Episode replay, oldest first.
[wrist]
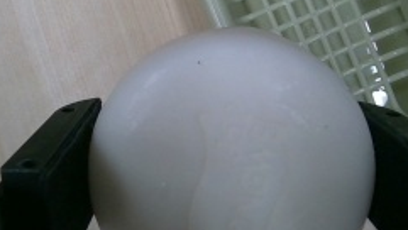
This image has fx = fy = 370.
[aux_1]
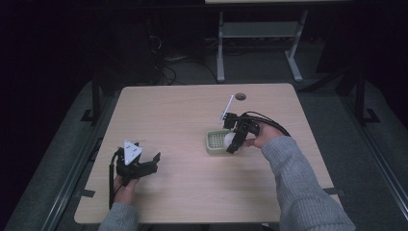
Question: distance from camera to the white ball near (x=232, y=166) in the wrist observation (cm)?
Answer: 7.3 cm

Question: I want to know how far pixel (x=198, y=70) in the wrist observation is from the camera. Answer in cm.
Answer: 7.4 cm

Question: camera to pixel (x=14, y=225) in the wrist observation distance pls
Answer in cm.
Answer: 6.7 cm

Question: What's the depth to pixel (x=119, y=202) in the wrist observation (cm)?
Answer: 7.9 cm

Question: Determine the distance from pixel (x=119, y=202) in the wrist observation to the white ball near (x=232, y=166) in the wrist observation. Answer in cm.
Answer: 2.6 cm

